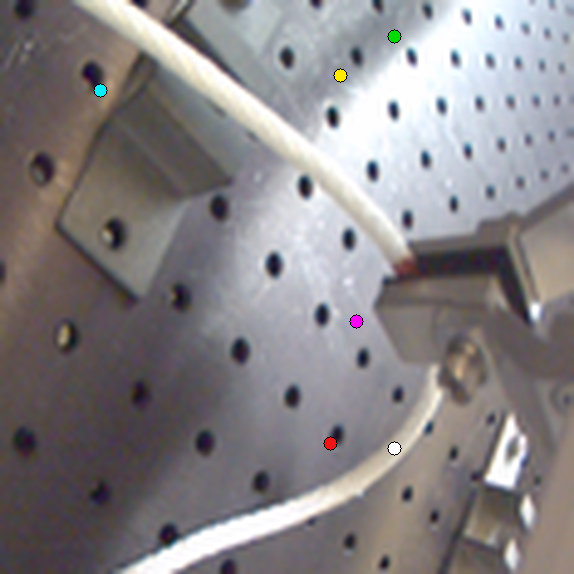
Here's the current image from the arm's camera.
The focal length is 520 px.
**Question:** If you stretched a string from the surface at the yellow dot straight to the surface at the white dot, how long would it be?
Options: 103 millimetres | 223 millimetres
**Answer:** 103 millimetres

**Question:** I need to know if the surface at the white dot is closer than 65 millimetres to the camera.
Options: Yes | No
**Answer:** No

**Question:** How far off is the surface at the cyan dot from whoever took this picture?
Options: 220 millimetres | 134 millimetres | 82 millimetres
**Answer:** 134 millimetres

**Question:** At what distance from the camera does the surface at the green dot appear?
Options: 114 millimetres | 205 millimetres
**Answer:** 205 millimetres

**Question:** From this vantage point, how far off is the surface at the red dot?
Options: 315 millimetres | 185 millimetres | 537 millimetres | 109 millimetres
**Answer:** 185 millimetres

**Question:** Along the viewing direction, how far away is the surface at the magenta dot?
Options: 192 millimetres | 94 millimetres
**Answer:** 192 millimetres

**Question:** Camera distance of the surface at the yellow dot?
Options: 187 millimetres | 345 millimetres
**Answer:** 187 millimetres

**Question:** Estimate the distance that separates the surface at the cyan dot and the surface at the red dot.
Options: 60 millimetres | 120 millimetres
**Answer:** 120 millimetres

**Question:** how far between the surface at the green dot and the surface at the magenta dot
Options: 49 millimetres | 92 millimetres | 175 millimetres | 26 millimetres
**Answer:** 92 millimetres

